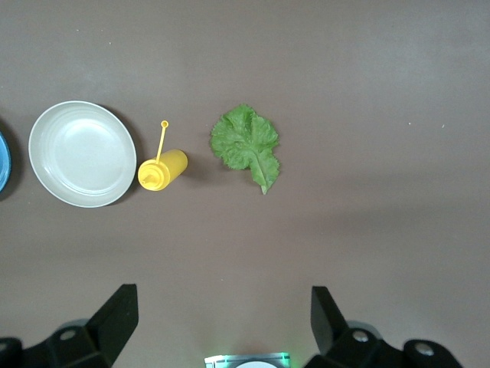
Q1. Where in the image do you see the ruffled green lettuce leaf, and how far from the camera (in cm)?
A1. (247, 145), 55cm

